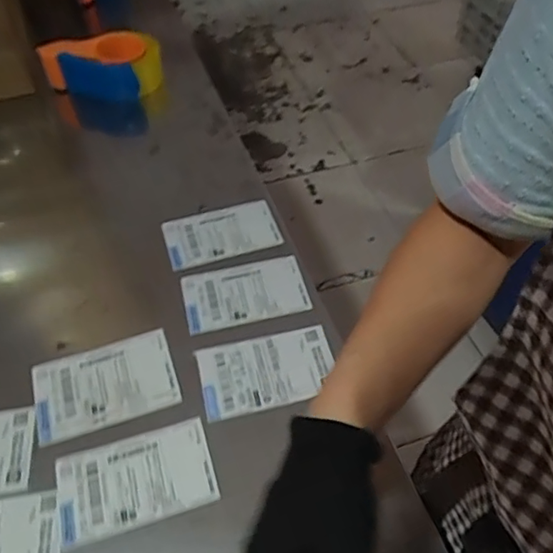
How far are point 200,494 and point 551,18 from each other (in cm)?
42.1

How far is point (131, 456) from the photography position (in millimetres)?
499

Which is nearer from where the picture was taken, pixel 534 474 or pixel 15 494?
pixel 534 474

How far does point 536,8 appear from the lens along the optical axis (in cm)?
26.1

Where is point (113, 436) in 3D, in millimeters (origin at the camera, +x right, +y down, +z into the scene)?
(-148, 145, 510)

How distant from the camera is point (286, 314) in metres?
0.595

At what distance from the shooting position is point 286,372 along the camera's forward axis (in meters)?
0.549

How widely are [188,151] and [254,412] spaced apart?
42.7cm

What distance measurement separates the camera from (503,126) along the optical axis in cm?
30.7

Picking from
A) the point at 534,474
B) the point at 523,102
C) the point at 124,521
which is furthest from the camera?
the point at 124,521

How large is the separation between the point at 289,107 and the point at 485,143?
1.831m

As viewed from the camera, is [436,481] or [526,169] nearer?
[526,169]

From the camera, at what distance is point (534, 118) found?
0.948 ft

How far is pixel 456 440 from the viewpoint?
503 millimetres

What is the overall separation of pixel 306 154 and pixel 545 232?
1635mm

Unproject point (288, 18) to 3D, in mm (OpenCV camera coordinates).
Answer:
(46, -1017, 2205)

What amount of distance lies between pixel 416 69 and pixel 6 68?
5.552 feet

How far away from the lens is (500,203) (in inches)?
13.40

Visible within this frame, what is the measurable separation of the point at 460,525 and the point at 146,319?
715mm

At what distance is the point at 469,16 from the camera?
6.089ft

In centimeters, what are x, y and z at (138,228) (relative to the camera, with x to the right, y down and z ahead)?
(-22.9, -8.0, 93.4)

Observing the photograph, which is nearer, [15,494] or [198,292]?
[15,494]

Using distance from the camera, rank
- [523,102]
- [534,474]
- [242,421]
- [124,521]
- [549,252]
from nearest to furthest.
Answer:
[549,252]
[534,474]
[523,102]
[124,521]
[242,421]
